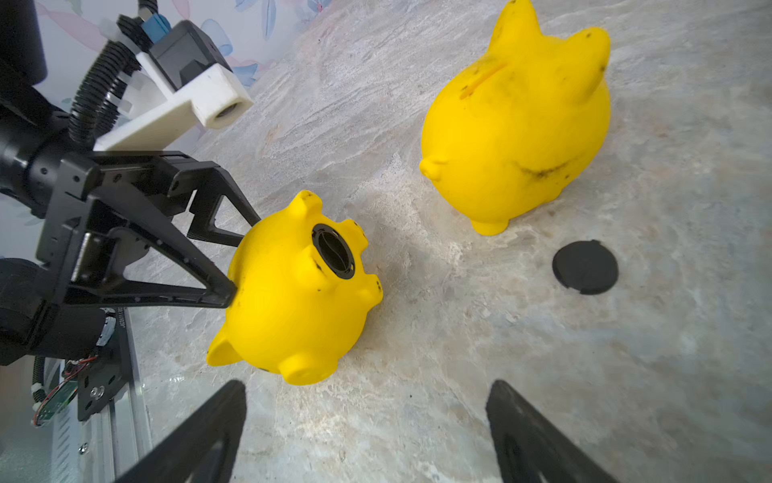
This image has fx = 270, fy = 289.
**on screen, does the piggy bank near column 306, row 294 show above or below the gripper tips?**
above

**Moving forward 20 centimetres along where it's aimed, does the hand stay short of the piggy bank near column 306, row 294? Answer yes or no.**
no

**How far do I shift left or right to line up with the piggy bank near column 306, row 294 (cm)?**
3.8 centimetres left

